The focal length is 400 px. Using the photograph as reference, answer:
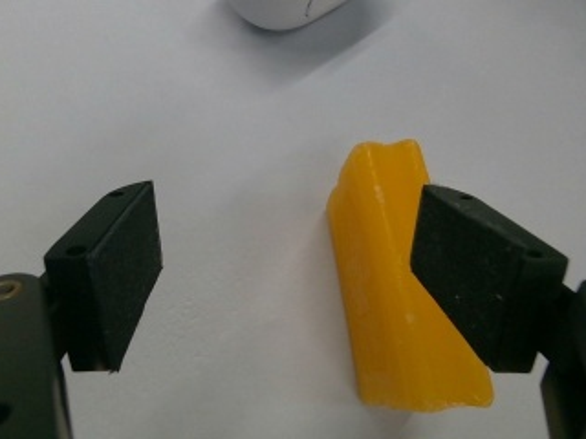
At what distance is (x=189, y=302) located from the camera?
0.200 m

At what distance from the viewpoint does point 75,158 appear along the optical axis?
0.223 meters

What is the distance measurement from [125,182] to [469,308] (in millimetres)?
194

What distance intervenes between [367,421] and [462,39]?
27.2 cm

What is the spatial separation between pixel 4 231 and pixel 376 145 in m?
0.195

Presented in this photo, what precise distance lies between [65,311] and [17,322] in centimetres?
1.0

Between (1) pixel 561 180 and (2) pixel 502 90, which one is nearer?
(1) pixel 561 180

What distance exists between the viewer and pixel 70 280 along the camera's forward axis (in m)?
0.068

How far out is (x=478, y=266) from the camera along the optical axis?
0.282 feet

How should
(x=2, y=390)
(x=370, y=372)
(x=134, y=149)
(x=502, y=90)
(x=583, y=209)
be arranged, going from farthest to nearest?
(x=502, y=90)
(x=583, y=209)
(x=134, y=149)
(x=370, y=372)
(x=2, y=390)

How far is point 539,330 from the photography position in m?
0.079

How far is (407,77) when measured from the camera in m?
0.284

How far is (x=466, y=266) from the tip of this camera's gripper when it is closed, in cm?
4.8

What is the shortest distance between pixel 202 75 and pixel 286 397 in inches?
8.01

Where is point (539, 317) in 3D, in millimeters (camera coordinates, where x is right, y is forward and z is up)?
(46, 78, -18)

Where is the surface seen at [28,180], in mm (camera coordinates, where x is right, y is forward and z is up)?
(-150, 213, 22)

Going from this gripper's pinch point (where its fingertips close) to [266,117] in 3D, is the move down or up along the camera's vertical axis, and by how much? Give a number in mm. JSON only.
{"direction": "up", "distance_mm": 61}

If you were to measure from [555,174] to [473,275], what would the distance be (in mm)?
228

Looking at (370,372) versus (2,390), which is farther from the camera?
(370,372)

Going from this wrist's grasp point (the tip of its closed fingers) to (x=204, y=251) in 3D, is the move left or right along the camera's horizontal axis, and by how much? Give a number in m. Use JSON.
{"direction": "left", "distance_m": 0.044}

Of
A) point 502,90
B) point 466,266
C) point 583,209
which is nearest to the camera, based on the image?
point 466,266

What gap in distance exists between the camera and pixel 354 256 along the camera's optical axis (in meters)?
0.185

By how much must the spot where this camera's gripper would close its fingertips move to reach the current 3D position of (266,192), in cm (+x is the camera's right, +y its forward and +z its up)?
(-1.2, 12.5, 1.1)

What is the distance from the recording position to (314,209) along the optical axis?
0.765 ft

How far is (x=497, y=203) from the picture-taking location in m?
0.254

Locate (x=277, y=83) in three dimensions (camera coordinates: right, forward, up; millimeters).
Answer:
(-11, 268, 92)

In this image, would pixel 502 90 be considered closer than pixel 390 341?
No
